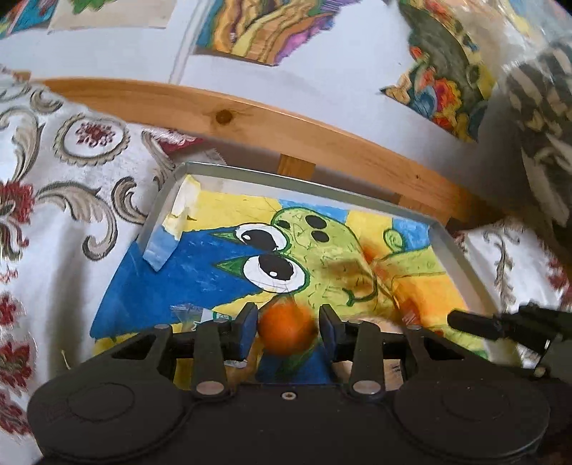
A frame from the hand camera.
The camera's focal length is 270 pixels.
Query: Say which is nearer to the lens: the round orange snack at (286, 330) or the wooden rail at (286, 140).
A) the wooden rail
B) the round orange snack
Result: B)
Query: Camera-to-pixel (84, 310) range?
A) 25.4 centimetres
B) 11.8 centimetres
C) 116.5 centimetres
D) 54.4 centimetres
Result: B)
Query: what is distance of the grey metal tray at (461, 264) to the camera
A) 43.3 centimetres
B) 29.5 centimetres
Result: B)
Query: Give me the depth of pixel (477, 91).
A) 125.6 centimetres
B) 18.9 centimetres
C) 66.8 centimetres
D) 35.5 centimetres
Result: D)
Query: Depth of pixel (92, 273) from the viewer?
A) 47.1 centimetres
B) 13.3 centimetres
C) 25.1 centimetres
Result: B)
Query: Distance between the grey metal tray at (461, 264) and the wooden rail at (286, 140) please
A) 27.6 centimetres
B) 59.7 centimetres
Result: A)
